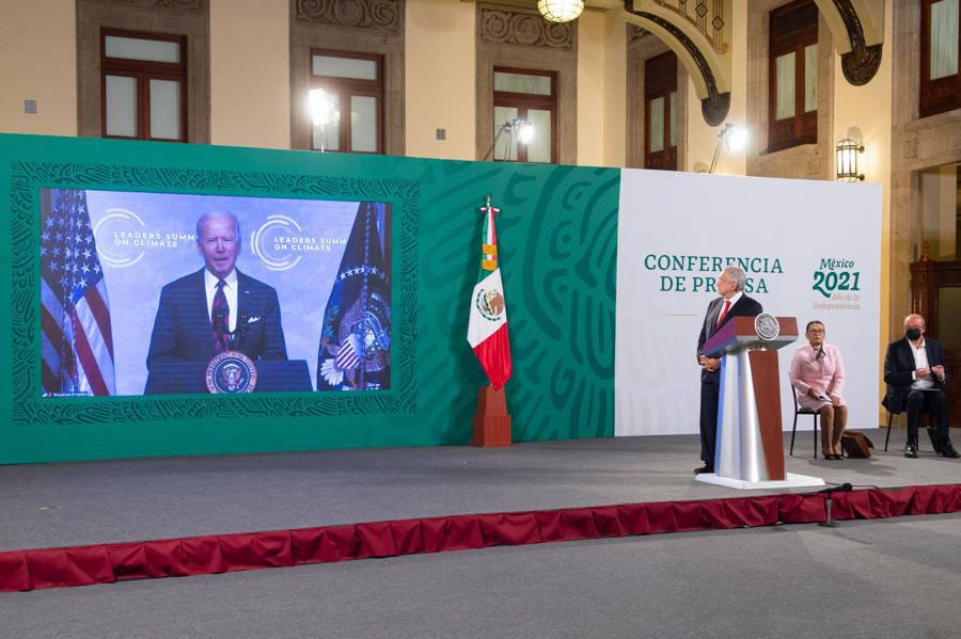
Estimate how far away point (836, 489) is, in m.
5.688
